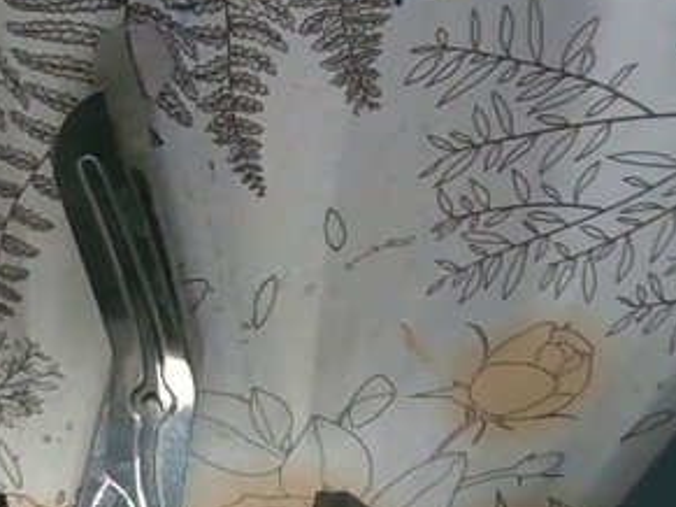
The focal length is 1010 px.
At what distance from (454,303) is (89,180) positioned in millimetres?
57

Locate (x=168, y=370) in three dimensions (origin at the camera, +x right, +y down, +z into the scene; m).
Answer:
(-0.026, 0.018, 0.153)

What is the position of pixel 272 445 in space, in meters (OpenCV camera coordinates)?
(-0.011, 0.031, 0.163)

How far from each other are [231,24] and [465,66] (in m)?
0.032

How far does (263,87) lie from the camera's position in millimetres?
141

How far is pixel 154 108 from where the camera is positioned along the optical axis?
0.140 metres

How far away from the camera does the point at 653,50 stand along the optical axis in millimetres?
144

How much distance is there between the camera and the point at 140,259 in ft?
0.475

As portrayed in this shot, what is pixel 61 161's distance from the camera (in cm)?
14.0

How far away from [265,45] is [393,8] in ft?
0.056

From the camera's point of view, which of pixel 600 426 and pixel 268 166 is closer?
pixel 268 166

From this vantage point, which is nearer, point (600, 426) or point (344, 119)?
point (344, 119)

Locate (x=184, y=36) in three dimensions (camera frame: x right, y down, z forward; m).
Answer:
(-0.021, -0.029, 0.137)

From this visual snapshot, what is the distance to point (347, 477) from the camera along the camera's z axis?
0.167 m

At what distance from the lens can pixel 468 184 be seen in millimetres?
149

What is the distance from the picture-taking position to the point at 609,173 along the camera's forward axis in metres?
0.150

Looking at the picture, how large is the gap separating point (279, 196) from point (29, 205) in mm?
36

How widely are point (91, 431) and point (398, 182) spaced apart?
63 millimetres

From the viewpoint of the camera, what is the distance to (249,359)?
15.7 cm

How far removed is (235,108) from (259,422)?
0.051 meters
